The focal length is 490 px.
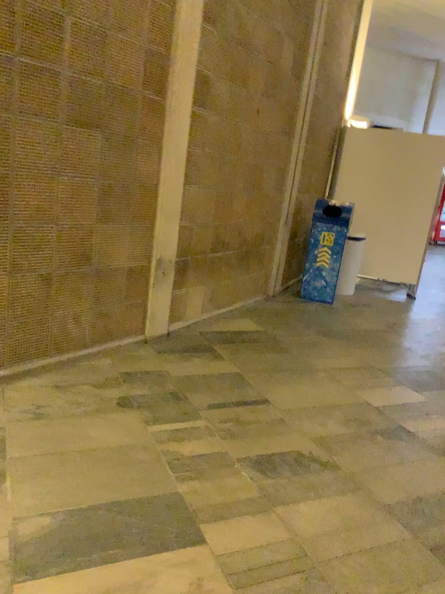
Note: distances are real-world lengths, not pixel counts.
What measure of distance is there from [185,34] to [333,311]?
116 inches

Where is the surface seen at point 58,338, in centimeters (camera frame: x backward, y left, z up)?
(-281, 94, -28)

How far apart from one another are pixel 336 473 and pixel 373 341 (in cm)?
212

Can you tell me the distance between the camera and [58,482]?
1.83 meters

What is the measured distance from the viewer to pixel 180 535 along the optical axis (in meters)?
1.65

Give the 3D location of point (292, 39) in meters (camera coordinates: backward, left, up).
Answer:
(-4.26, -0.61, 2.17)

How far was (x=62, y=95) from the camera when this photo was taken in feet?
8.02

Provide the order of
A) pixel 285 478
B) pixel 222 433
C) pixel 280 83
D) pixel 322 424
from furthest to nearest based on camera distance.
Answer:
pixel 280 83 > pixel 322 424 > pixel 222 433 > pixel 285 478

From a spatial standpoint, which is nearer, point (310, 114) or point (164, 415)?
point (164, 415)

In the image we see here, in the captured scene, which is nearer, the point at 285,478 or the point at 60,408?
the point at 285,478

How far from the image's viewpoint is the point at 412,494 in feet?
6.76

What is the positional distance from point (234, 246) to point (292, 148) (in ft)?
4.19

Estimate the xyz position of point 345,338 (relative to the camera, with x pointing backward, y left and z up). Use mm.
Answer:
(-4043, -1018, -397)

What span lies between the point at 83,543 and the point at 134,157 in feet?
6.87

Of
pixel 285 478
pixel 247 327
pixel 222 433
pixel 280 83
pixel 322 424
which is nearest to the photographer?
pixel 285 478

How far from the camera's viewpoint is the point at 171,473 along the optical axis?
1.98 m

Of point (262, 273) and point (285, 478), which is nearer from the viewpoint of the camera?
point (285, 478)

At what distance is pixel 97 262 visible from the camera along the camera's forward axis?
290 cm

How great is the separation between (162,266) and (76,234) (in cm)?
73

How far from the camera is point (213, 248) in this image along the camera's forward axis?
154 inches

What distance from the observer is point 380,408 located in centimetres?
283

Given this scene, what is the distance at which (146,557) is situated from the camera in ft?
5.09

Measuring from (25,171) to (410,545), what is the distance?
7.53ft
